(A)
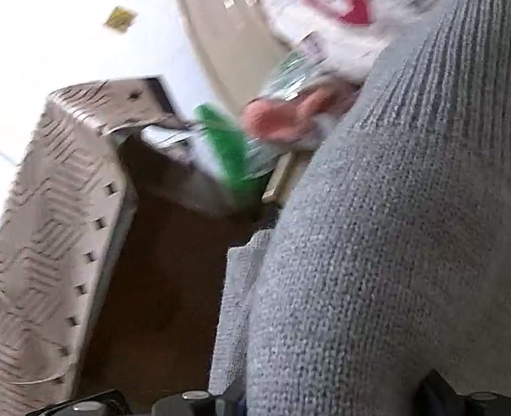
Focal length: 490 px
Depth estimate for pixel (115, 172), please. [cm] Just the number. 76
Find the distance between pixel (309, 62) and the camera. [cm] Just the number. 104
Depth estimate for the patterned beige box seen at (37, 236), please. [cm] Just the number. 78
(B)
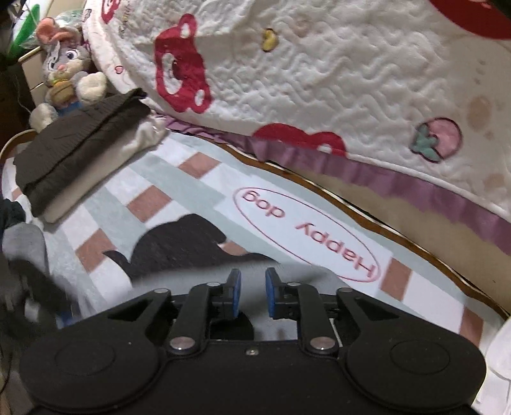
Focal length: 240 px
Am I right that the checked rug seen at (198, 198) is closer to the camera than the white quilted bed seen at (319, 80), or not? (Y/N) N
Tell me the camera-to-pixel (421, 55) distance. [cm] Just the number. 19
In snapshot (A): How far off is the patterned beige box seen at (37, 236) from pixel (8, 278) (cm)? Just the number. 9
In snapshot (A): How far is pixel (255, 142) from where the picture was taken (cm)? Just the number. 104
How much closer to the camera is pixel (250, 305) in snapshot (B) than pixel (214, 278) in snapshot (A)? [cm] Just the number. 55
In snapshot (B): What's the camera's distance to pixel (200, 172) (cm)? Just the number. 47
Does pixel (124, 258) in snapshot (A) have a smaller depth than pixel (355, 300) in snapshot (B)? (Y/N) N
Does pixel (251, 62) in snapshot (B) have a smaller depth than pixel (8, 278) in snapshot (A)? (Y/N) Y
